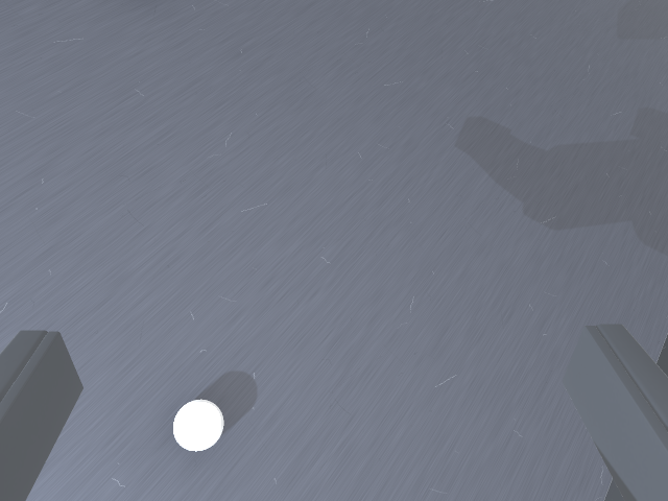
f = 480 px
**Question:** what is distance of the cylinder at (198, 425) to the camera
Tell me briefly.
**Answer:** The z-distance from the camera to the cylinder at (198, 425) is 10.5 inches.

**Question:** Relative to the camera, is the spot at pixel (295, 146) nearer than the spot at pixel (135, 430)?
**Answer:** No.

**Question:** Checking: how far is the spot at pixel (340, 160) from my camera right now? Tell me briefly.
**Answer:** In this image, the depth of the spot at pixel (340, 160) is roughly 15.4 inches.

